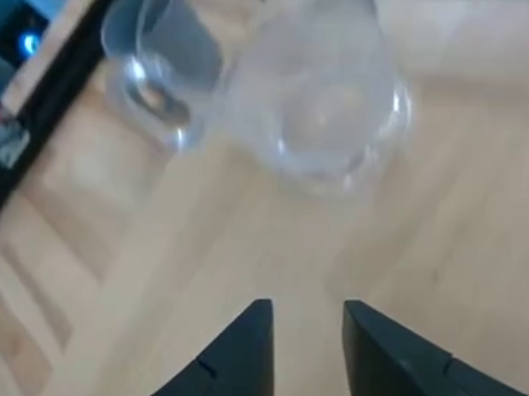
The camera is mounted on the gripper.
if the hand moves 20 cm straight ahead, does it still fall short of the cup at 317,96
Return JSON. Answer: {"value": false}
